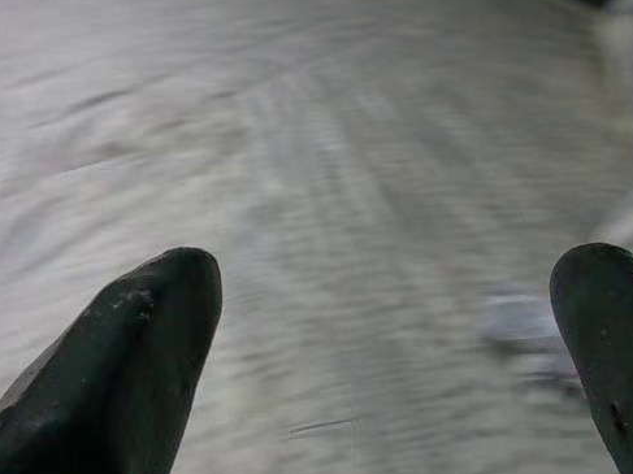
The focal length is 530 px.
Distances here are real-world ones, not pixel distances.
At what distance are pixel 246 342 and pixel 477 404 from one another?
13.8 cm

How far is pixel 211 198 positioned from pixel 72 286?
132 mm

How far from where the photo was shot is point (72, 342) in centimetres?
6.7

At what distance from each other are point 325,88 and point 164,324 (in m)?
0.61

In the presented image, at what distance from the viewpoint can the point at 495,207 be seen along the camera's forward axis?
0.45 metres

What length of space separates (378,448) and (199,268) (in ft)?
0.67

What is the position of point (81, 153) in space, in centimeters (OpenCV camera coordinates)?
(-21.6, -7.6, 50.3)

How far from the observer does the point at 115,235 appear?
1.324ft

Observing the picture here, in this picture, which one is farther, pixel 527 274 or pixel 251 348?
pixel 527 274

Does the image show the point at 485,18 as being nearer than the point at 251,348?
No

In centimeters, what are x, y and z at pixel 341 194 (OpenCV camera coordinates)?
(2.1, -3.7, 45.7)

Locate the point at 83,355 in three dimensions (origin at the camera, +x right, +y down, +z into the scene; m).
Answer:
(-0.028, 0.014, 0.065)

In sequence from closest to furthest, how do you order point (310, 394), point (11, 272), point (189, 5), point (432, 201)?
point (310, 394), point (11, 272), point (432, 201), point (189, 5)

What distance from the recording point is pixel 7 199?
1.440 ft

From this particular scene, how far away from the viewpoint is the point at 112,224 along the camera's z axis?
41.6 cm

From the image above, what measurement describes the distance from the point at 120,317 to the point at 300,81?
63.4cm

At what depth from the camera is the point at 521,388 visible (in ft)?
0.96

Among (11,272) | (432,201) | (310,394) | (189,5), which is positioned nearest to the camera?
(310,394)

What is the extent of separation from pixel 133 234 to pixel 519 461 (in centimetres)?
30.3

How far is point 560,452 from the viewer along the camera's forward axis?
0.863 feet

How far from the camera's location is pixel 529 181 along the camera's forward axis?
1.596 ft

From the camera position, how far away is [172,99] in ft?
1.99

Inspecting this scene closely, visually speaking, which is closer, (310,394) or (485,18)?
(310,394)
